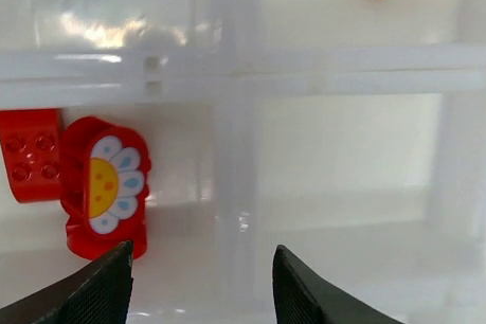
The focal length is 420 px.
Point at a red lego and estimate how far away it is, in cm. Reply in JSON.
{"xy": [27, 132], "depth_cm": 22.0}
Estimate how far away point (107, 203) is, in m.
0.22
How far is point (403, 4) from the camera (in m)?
0.25
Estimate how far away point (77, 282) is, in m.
0.10
